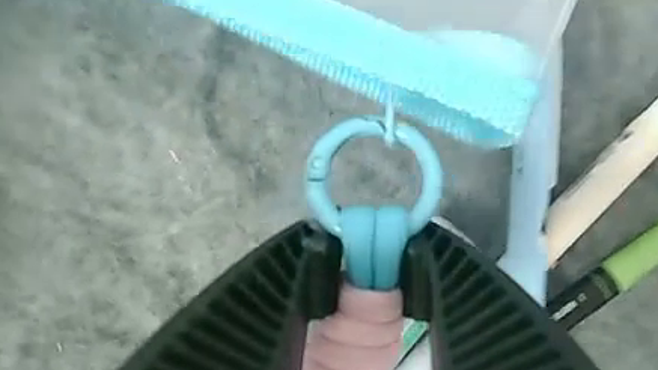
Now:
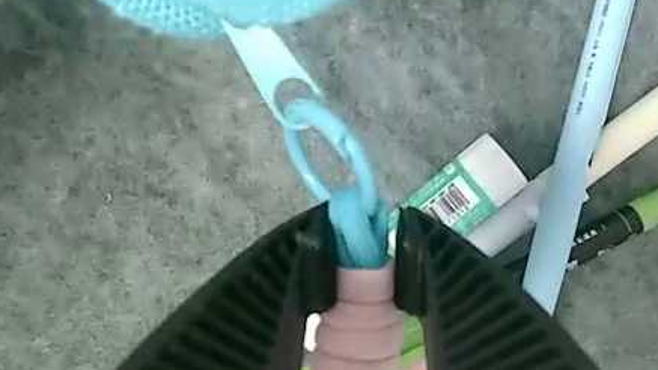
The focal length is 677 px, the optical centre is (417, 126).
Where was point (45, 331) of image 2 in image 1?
out of view
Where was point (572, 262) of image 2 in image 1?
hidden
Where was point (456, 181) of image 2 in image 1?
hidden
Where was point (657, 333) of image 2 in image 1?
out of view
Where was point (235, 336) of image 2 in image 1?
on the gripper
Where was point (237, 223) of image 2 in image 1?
hidden
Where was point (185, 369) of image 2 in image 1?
on the gripper
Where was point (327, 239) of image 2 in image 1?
on the gripper
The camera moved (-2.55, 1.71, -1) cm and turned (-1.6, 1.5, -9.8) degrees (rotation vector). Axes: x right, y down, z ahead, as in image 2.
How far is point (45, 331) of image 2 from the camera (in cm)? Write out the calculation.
In image 1: out of view, so can't triangulate
Depth by eye ≈ 20.8 cm
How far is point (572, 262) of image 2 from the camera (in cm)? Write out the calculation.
In image 1: hidden, so can't triangulate
Depth by eye ≈ 21.8 cm
